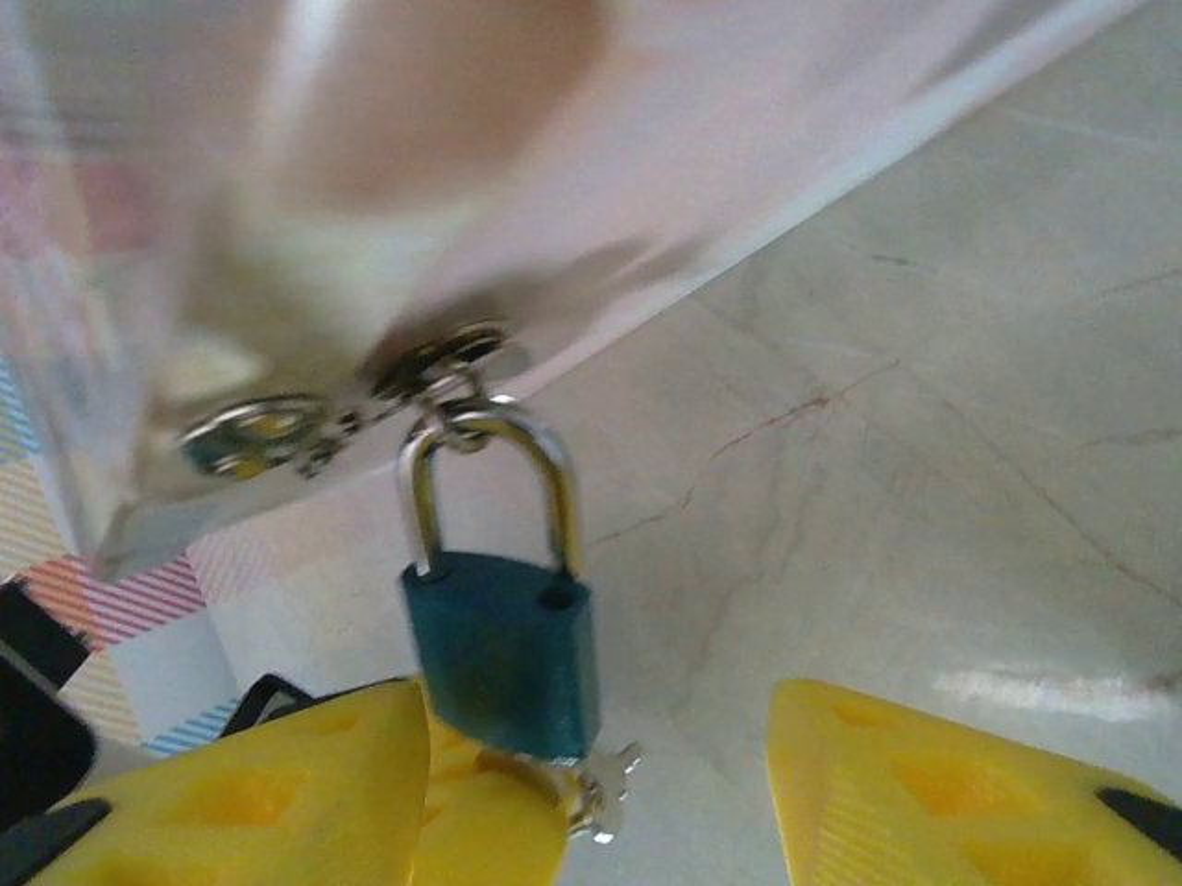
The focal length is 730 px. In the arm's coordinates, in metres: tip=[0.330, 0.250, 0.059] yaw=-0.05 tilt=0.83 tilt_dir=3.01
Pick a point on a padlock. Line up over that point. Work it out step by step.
Padlock: pixel (499, 622)
Going straight down, the gripper lands at: (805, 574)
Gap right in the picture: about -0.010 m
Gap up in the picture: about 0.014 m, after correcting for the viewing angle (in raw pixels, the point is below the landing spot)
Picture right, in the arm's axes = (cos(yaw), sin(yaw)) = (cos(-0.05), sin(-0.05)) = (0.999, -0.050)
Picture up, in the arm's axes = (-sin(yaw), cos(yaw)) = (0.050, 0.999)
Move = gap right * picture right + gap up * picture up = -0.010 * (0.999, -0.050) + 0.014 * (0.050, 0.999) = (-0.009, 0.014) m
Goal = tip + move = (0.330, 0.250) + (-0.009, 0.014) = (0.321, 0.264) m
Distance to move = sqrt((-0.009)^2 + 0.014^2) = 0.017 m
Lined up to begin with (within 0.02 m)? 0.017 < 0.02, so yes
